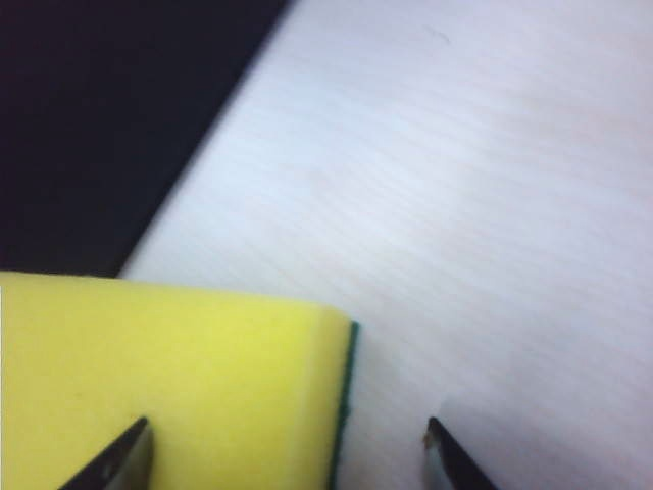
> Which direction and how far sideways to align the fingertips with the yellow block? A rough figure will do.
left 1 cm
